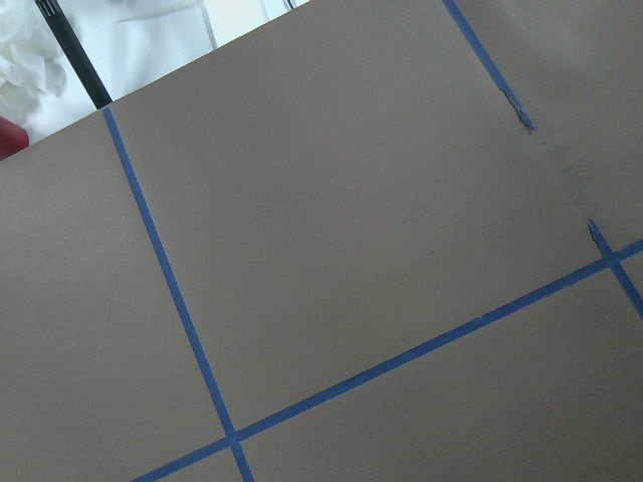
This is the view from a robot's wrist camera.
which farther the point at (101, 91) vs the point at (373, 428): the point at (101, 91)
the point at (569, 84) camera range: 18.8 in
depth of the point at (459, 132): 19.0 in
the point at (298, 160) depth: 19.8 in
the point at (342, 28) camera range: 20.6 in
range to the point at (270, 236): 19.4 in
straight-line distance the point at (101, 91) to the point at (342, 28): 12.5 in
